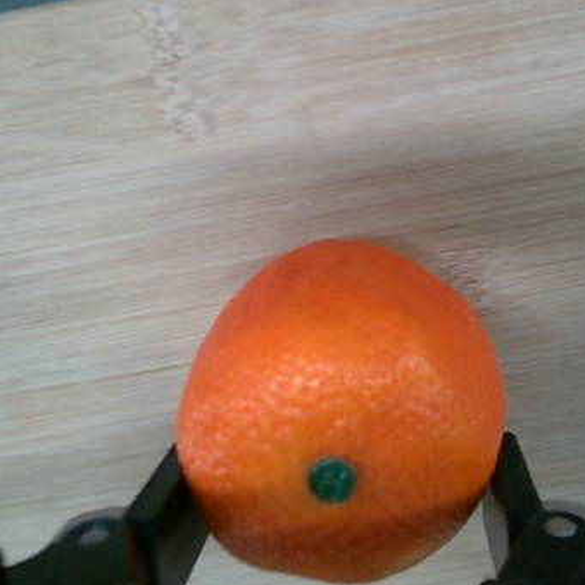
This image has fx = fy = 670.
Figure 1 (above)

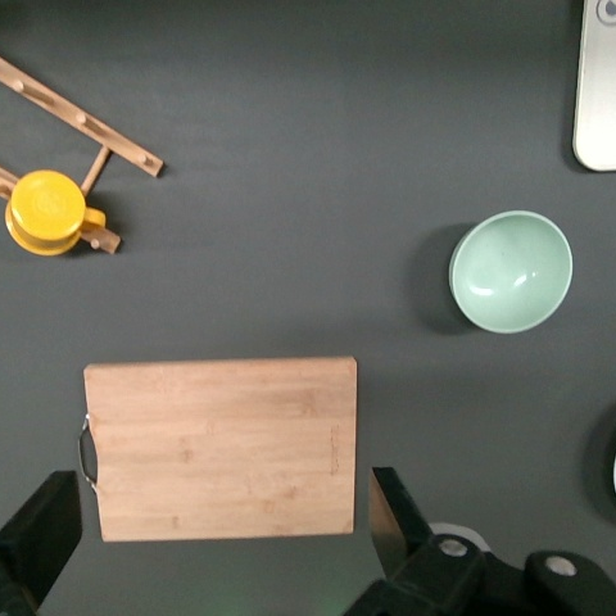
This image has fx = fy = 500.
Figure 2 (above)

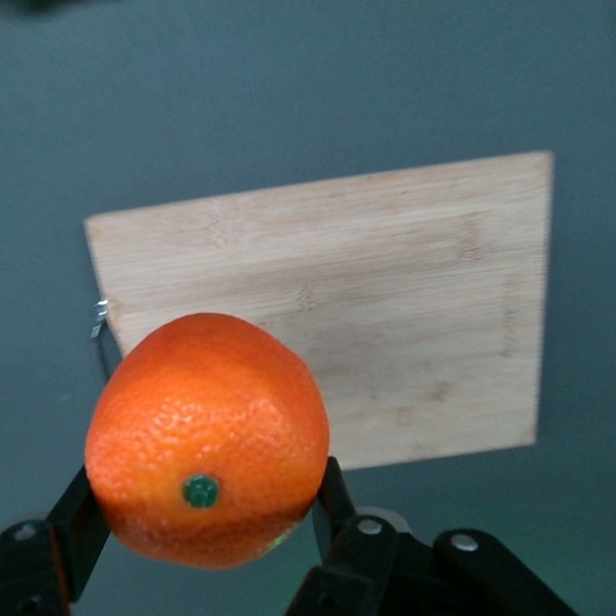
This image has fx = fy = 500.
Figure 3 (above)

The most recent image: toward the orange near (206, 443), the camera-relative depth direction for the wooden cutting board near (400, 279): closer
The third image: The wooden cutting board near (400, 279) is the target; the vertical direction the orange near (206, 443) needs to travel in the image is up.
